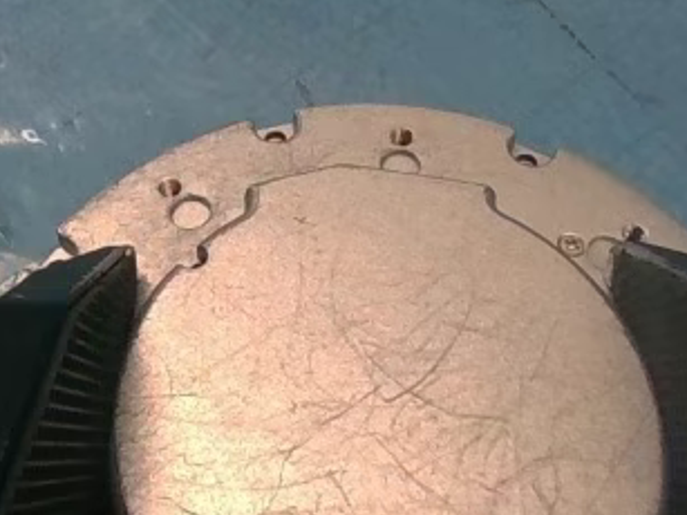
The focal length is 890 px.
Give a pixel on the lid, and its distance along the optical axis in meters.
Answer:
[394,377], 0.093 meters

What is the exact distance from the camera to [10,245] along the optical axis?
146mm

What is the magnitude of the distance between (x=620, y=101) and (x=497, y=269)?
8.5 centimetres

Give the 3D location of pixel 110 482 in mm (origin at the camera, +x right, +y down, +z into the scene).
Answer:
(-23, 22, 88)

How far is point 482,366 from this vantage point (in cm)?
9.4

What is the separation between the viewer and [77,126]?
0.160m

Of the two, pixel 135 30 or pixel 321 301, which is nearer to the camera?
pixel 321 301

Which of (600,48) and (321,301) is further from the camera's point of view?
(600,48)

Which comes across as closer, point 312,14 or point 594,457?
point 594,457

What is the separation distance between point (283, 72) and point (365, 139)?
58mm

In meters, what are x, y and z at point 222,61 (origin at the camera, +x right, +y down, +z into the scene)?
(-0.024, -0.038, 0.171)

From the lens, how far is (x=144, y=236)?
10.7 cm

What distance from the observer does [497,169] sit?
0.381ft

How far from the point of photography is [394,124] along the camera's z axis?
12.0cm

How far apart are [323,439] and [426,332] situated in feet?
0.053

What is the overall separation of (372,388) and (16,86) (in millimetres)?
108

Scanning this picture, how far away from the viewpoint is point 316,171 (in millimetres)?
110

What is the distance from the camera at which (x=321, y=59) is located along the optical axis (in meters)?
0.173
